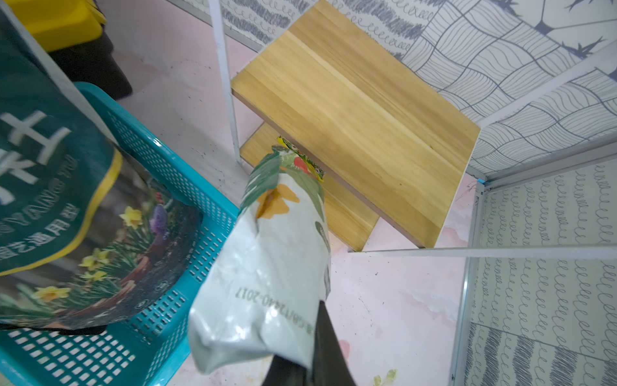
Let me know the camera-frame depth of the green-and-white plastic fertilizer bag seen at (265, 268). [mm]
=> 73 mm, roughly.
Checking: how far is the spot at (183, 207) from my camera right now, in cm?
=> Around 32.1 cm.
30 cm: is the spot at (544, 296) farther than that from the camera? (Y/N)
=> Y
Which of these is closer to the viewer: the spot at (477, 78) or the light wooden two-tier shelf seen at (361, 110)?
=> Pretty sure it's the light wooden two-tier shelf seen at (361, 110).
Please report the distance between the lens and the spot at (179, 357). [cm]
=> Estimated at 28.2 cm.
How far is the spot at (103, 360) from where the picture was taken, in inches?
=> Around 11.0 in.
